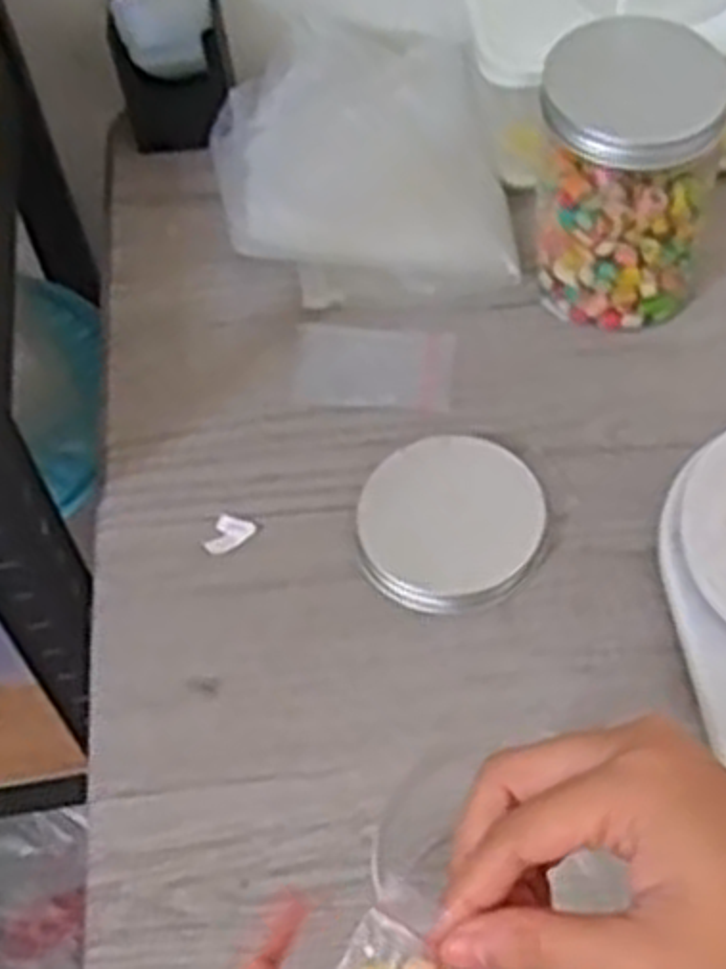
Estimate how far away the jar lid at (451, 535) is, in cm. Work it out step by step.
Edge pixels: (354, 524), (548, 524)
Physical span ~ 9.1 cm
Span in pixels = 548 - 354 = 194 px
Focal length ~ 1310 px
Depth = focal length * physical span / span in pixels = 1310 * 9.1 / 194 = 61.4 cm
